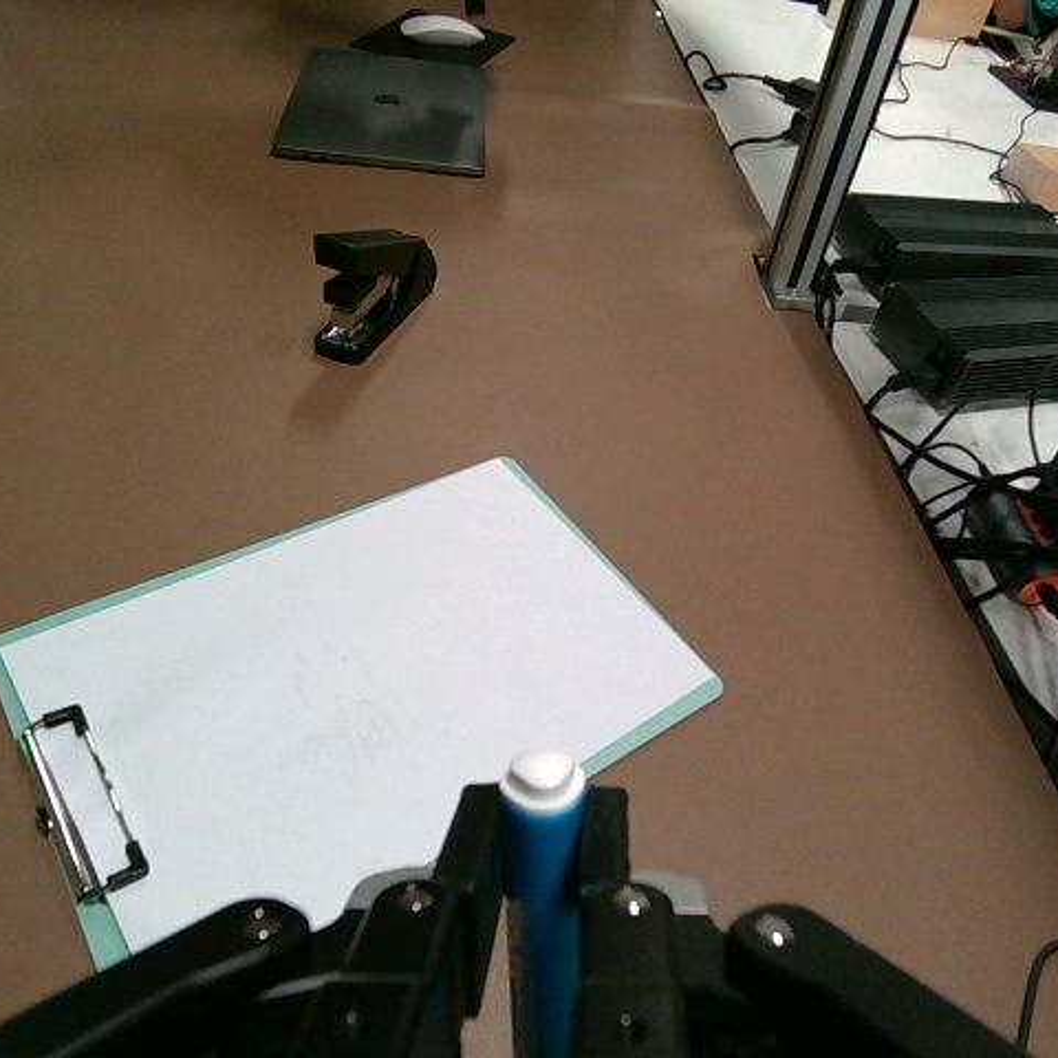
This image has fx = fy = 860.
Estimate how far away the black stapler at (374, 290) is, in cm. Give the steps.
True span ≈ 8.3 cm
Edge pixels: (374, 230), (374, 347)
Span in the image = 347 − 230 = 117 px
Depth = focal length × true span / span in the image = 860 × 8.3 / 117 = 61.0 cm
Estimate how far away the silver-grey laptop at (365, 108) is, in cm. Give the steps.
True span ≈ 21.0 cm
Edge pixels: (288, 101), (484, 120)
Span in the image = √((484 − 288)² + (120 − 101)²) = 197 px
Depth = focal length × true span / span in the image = 860 × 21.0 / 197 = 91.7 cm
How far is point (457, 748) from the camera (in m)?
0.416
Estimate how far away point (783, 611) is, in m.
0.520
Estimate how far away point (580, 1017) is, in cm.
9.0
